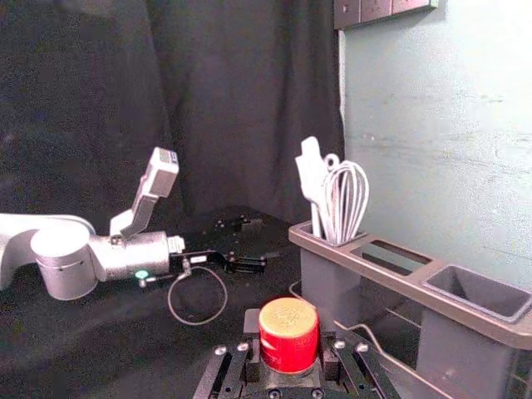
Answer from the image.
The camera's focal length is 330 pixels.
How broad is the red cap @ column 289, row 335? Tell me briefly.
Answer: Just about 2.5 cm.
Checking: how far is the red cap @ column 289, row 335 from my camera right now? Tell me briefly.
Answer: It's roughly 13.0 cm from the lens.
